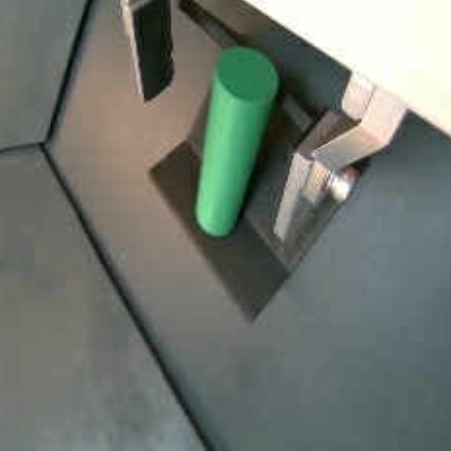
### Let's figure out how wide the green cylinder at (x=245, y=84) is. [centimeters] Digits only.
3.0

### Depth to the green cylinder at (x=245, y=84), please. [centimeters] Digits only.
14.8

